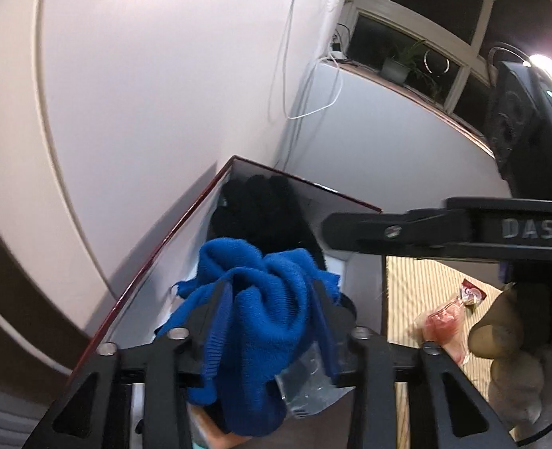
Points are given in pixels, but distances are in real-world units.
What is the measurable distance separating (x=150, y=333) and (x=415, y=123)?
2.255 ft

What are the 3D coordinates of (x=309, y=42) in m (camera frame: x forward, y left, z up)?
(0.410, -0.073, 0.379)

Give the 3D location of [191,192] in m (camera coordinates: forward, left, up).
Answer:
(0.225, 0.081, 0.031)

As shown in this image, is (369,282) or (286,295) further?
(369,282)

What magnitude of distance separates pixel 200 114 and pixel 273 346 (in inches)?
6.84

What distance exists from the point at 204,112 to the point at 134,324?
0.176 metres

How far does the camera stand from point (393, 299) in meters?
0.298

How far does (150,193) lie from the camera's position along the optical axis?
0.158 m

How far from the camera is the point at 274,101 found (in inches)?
14.64

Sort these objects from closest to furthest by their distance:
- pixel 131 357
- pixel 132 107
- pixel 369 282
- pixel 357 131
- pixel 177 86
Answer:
pixel 131 357 < pixel 132 107 < pixel 177 86 < pixel 369 282 < pixel 357 131

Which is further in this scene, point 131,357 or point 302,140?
point 302,140

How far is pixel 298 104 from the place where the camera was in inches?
22.85

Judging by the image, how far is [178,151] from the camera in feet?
0.564

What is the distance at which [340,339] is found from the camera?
0.248ft

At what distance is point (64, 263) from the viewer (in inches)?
3.40

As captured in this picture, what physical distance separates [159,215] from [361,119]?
0.570 m

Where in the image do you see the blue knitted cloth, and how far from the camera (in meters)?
(262, 317), 0.103 meters

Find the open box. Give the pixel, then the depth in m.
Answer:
(178,250), 0.201 m

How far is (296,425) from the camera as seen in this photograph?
16.2cm
